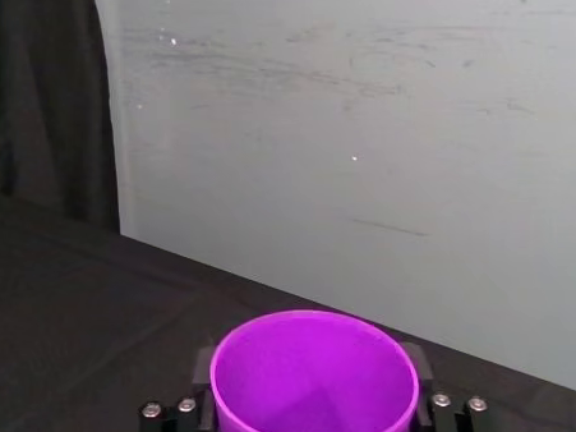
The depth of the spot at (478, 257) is 64.3 centimeters.
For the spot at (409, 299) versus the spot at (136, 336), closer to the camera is the spot at (136, 336).
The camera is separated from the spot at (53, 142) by 83.7 centimeters.
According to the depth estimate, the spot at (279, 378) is 18.4 centimeters from the camera.
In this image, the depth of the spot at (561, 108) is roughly 54.6 centimeters.
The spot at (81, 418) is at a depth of 29.8 centimeters.
